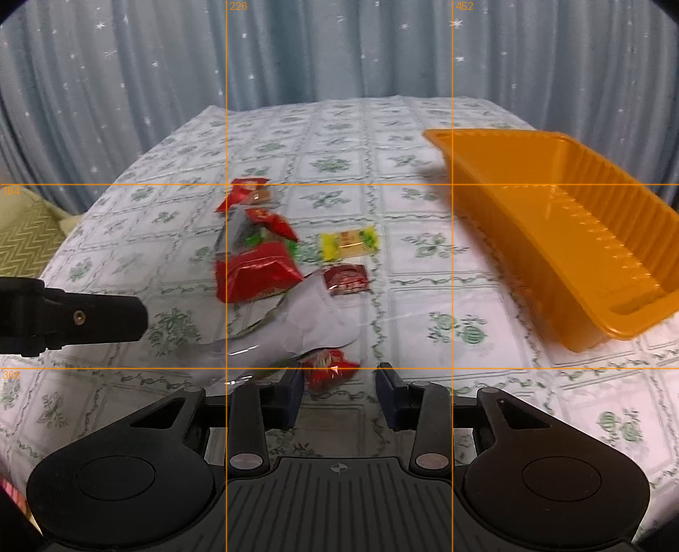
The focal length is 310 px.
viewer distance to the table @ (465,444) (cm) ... 13.3
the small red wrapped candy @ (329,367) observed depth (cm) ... 17.5
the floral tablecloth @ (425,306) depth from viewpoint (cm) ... 21.1
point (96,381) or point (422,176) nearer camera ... point (96,381)
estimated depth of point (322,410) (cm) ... 16.8
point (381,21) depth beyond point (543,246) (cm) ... 42.1
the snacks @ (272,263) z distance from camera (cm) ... 21.8
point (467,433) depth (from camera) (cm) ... 13.7
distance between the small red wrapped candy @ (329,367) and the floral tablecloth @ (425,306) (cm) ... 8.1
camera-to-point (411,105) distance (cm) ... 59.3
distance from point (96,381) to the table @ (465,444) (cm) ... 25.7
